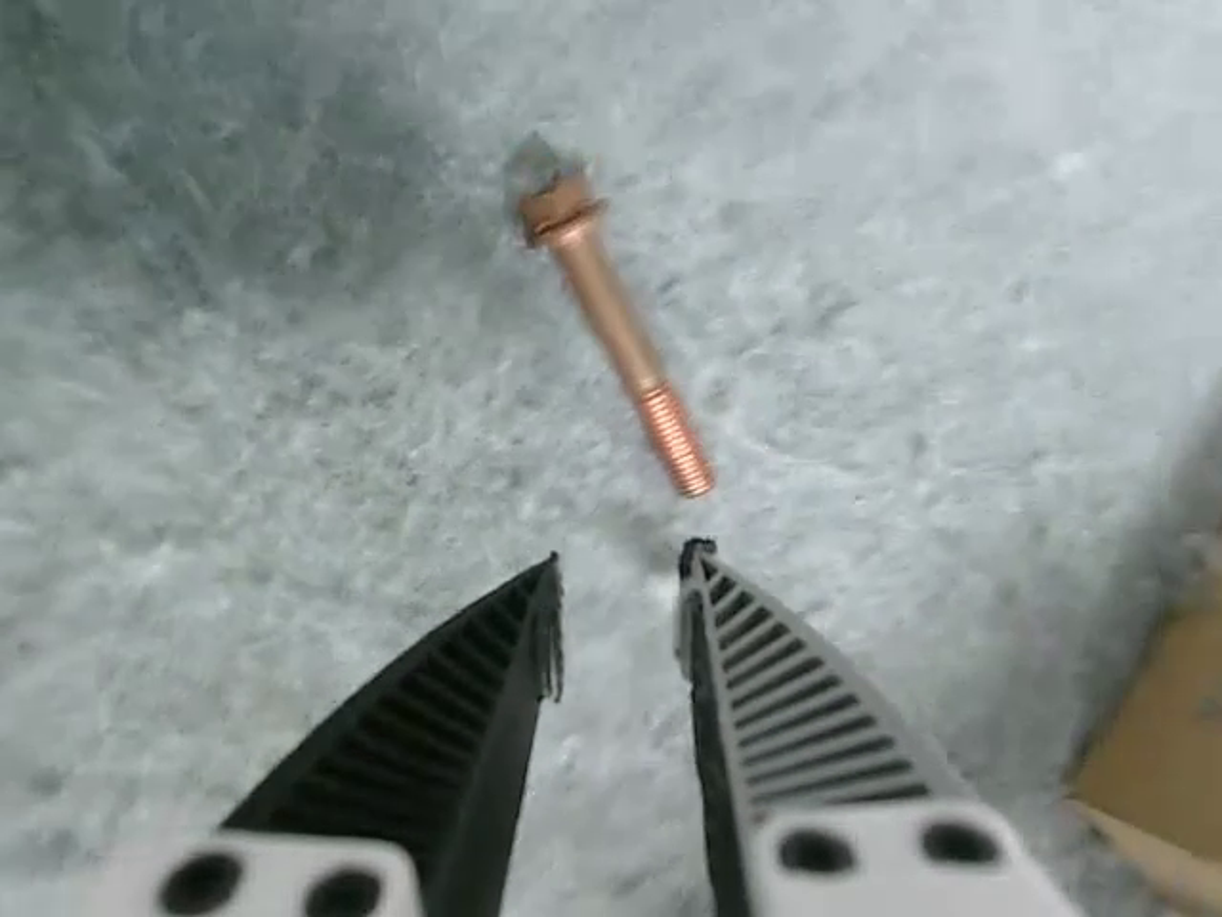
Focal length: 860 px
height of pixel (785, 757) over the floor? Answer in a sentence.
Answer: It's 4.2 in up.
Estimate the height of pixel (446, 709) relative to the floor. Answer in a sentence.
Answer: Its height is 3.1 in.
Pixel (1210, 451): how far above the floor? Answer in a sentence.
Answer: Its height is 0.0 in.
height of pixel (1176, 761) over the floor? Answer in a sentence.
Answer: Its height is 1.0 in.
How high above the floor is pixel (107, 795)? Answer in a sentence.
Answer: Its height is 0.0 in.
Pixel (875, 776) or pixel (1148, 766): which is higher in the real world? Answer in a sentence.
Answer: It's pixel (875, 776).
